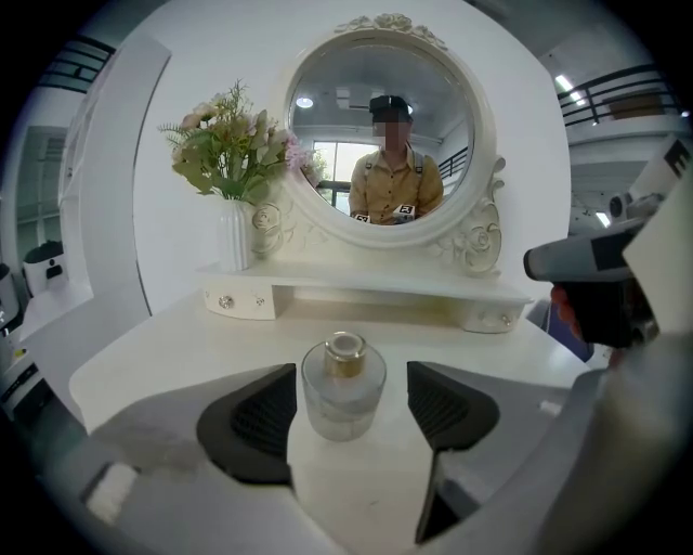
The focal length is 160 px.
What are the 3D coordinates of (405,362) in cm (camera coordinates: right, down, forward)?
(8.3, 12.2, 21.8)

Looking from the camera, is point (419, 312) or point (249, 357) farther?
point (419, 312)

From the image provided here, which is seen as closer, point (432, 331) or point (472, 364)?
point (472, 364)

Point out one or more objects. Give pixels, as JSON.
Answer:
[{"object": "round mirror", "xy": [384, 142]}, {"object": "small container", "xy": [342, 387]}]

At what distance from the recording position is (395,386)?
0.18 m

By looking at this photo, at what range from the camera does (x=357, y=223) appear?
33.0 centimetres

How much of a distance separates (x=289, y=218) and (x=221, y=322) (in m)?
0.25

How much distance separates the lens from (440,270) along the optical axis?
362 millimetres

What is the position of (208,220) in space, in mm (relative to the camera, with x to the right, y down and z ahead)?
(-322, -135, 294)

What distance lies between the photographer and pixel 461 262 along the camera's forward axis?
35.0 cm

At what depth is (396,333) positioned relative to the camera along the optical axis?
0.28 m

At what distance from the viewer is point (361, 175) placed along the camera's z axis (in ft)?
2.66

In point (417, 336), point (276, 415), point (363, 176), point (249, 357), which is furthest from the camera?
point (363, 176)

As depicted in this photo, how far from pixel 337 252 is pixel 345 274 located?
80 millimetres

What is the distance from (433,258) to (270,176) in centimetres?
39.3

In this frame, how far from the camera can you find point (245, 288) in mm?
255

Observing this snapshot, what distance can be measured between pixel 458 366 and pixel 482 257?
11.05 inches

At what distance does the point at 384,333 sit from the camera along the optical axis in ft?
0.93
